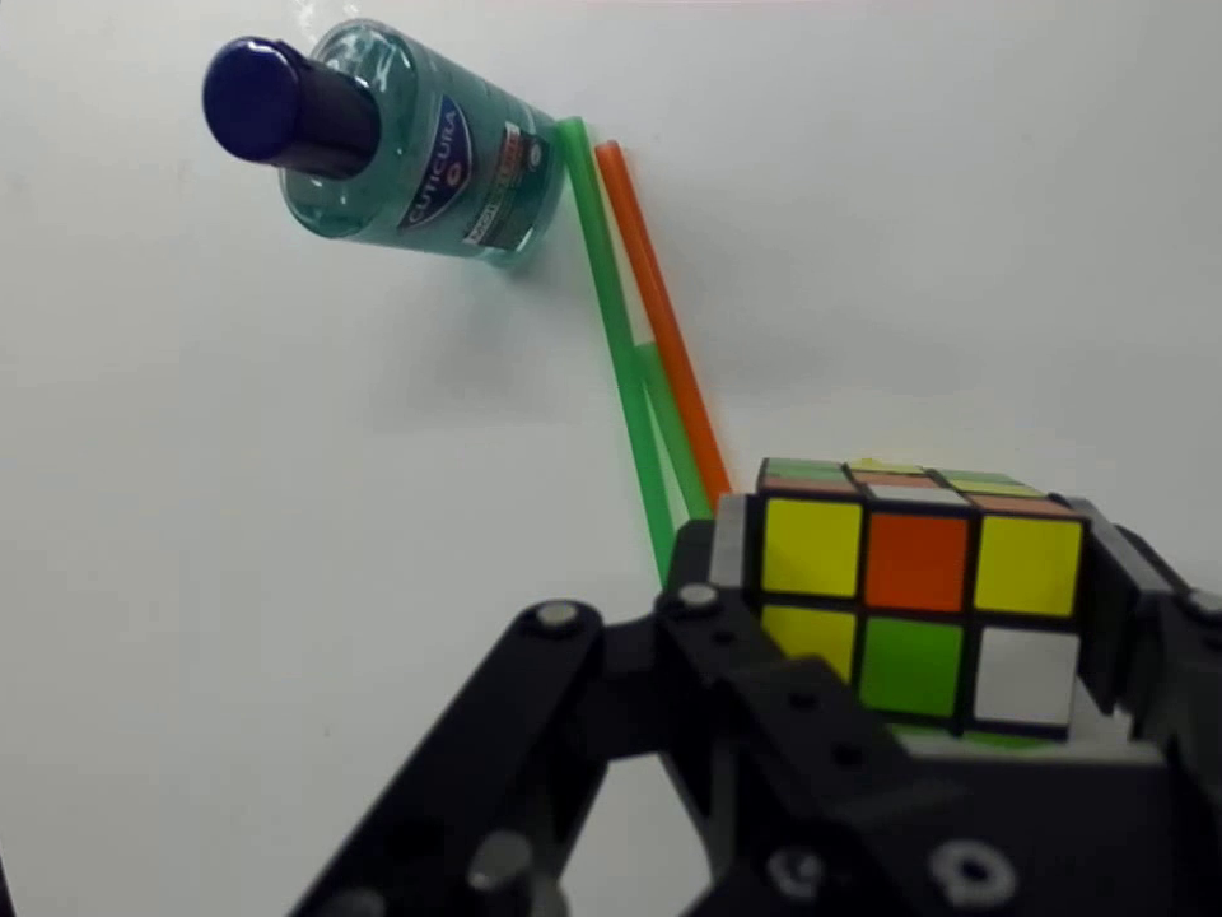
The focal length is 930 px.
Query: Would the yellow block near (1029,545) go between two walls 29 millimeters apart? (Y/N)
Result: Y
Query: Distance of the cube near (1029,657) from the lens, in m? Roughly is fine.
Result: 0.15 meters
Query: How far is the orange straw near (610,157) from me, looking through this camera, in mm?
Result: 286 millimeters
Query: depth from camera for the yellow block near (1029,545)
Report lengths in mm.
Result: 152 millimeters
